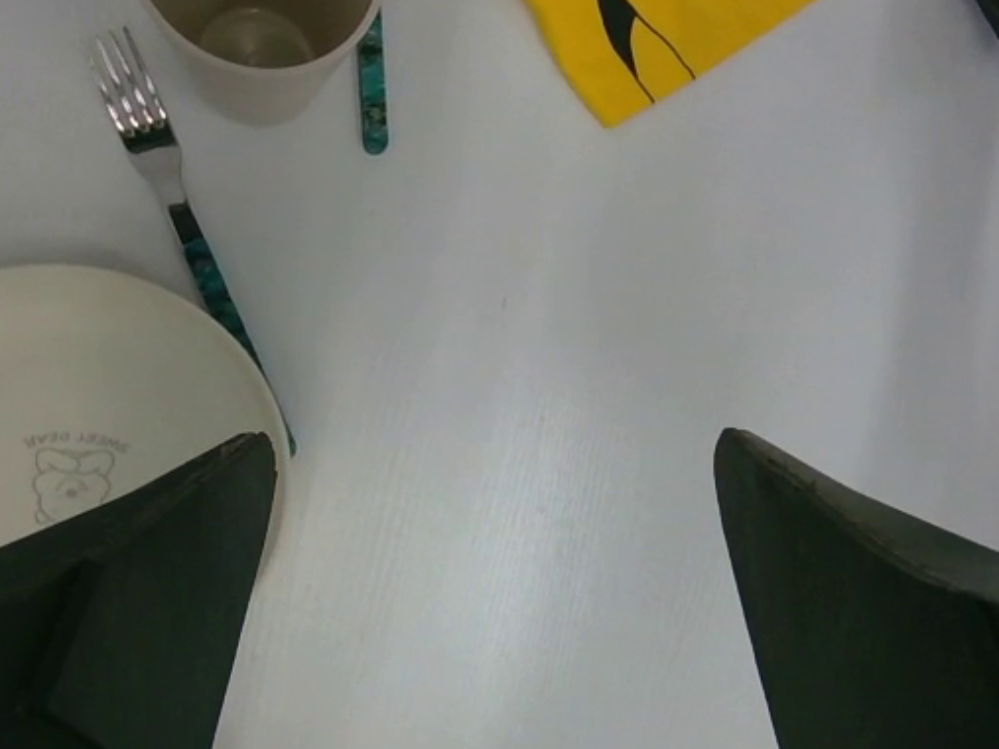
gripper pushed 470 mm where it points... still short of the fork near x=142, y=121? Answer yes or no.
No

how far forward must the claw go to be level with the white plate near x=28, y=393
128 mm

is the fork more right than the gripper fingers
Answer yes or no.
No

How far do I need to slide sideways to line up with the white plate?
Left 214 mm

